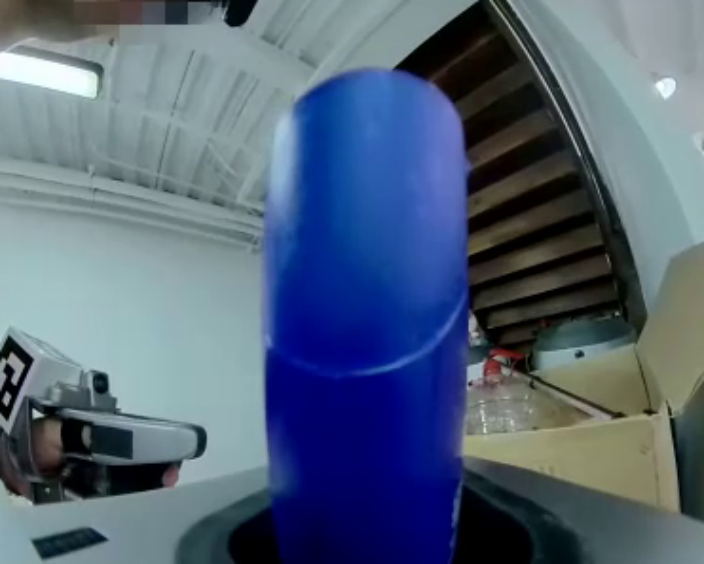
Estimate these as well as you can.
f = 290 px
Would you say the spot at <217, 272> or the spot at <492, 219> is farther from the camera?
The spot at <217, 272>
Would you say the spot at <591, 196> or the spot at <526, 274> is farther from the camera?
The spot at <526, 274>
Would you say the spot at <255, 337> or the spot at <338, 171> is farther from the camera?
The spot at <255, 337>
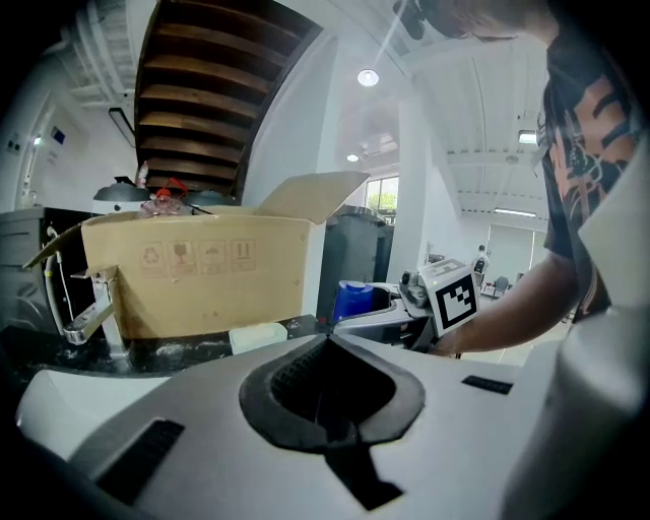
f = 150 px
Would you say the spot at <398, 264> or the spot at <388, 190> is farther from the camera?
The spot at <388, 190>
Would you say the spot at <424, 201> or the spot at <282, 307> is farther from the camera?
The spot at <424, 201>
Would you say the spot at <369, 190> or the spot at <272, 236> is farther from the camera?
The spot at <369, 190>
